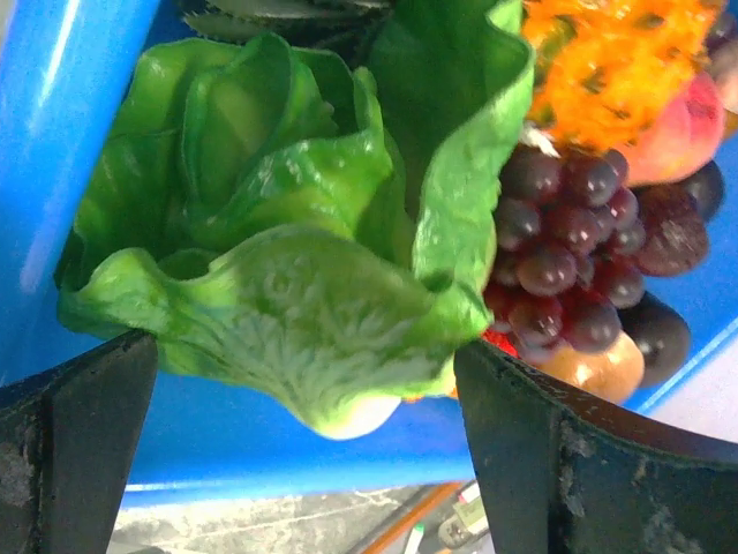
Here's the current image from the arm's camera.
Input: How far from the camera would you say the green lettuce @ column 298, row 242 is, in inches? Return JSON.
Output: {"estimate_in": 4.4}
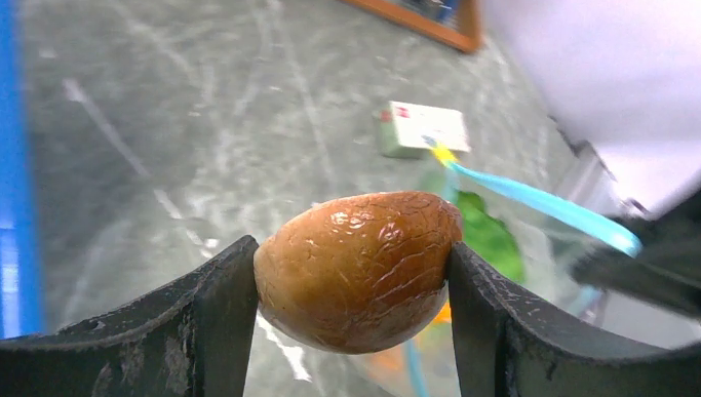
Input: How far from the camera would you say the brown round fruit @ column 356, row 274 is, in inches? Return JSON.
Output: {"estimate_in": 4.7}
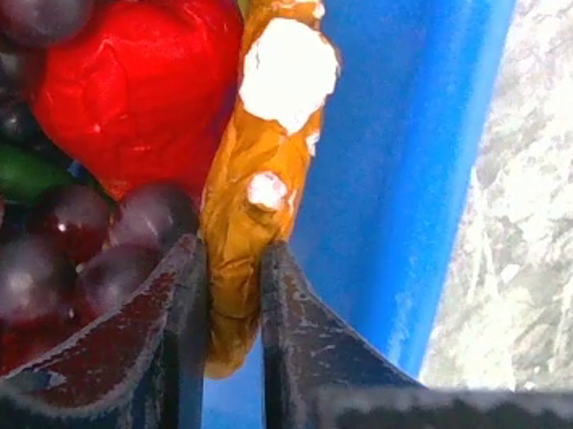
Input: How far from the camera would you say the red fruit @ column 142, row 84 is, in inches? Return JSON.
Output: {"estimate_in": 6.1}
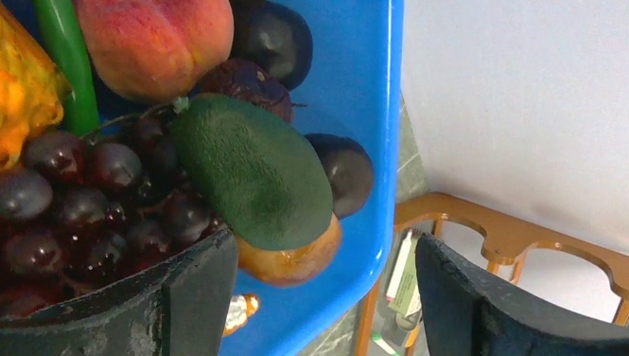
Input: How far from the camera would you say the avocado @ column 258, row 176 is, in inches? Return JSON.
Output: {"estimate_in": 6.7}
